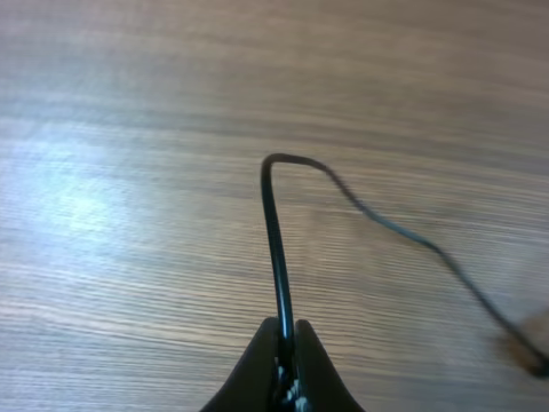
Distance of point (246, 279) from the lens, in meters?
Approximately 0.248 meters.
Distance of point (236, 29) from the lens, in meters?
Approximately 0.268 meters.
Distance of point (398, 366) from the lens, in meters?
Approximately 0.247 meters.
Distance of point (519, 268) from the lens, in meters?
Approximately 0.259 meters.
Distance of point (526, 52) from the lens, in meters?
Approximately 0.280 meters.
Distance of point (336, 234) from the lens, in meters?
Approximately 0.255 meters.
